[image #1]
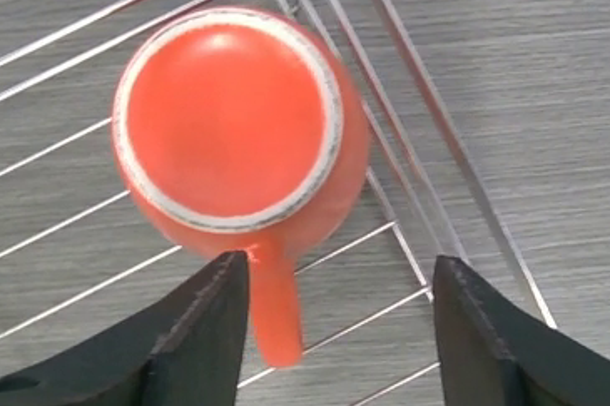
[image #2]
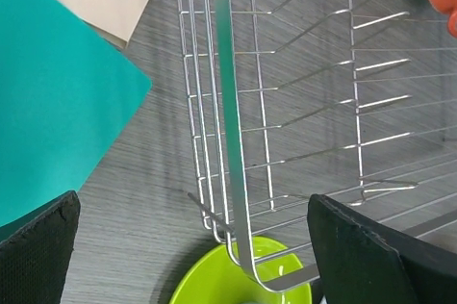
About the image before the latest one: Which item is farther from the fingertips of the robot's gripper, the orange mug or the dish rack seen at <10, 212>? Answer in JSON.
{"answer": "dish rack"}

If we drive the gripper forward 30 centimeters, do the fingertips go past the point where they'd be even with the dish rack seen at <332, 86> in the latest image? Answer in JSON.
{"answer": true}

